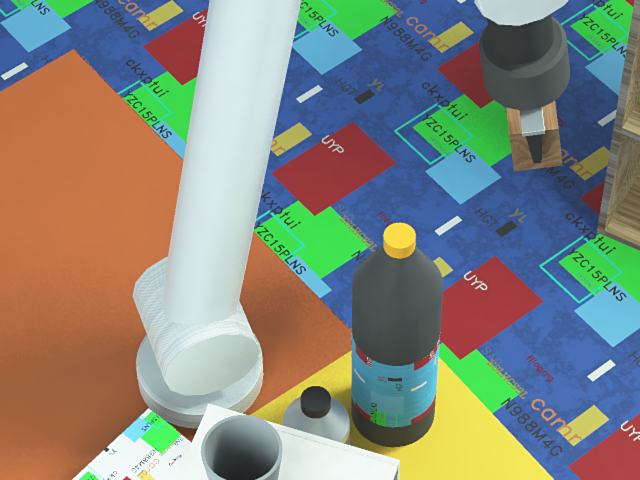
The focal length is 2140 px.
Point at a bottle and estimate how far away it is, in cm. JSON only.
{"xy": [395, 340], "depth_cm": 206.2}
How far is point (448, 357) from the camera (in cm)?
335.8
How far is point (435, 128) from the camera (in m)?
3.63
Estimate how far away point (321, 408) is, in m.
2.09
